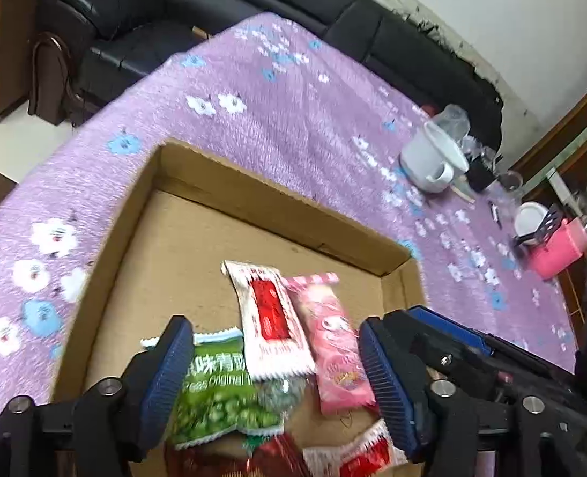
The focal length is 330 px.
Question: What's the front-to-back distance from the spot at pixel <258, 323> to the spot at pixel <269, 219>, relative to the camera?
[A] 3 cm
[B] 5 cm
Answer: B

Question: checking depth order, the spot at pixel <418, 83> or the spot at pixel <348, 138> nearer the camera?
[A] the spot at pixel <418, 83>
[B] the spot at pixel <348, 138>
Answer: B

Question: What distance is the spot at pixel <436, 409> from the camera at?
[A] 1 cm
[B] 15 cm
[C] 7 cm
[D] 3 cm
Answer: C

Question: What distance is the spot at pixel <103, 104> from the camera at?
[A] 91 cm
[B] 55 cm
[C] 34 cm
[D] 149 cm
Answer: A

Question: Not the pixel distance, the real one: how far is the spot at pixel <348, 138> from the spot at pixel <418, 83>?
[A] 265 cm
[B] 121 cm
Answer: B

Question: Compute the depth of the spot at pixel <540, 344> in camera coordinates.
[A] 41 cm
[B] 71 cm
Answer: A

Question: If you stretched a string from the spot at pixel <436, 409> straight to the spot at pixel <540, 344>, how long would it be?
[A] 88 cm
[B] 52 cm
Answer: B

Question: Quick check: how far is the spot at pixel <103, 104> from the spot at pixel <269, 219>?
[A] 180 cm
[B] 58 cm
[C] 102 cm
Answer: C

